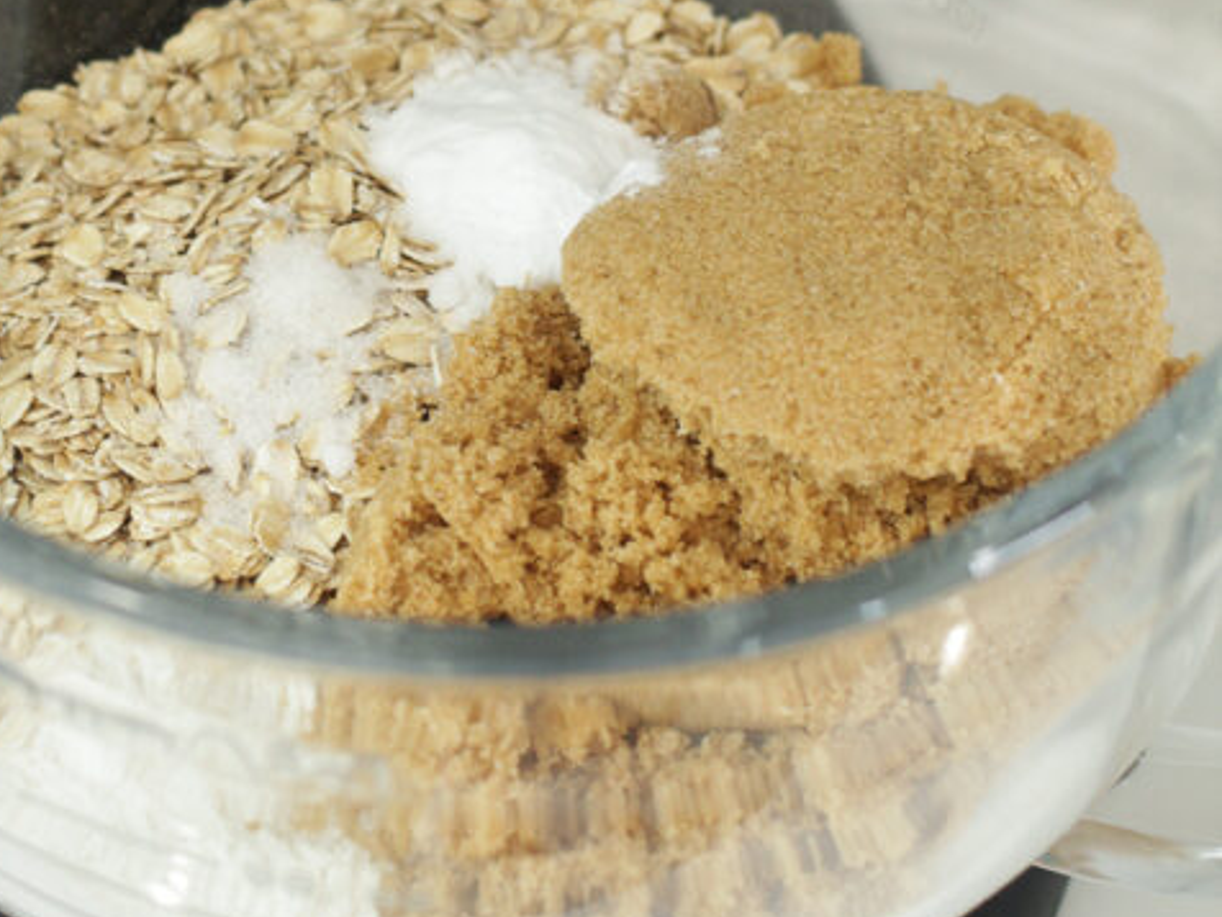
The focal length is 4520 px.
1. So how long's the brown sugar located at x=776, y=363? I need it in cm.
12.9 centimeters
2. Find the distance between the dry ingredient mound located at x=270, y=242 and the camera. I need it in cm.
75.4 centimeters
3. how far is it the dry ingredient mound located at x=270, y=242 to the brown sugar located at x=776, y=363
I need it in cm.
12.2 centimeters
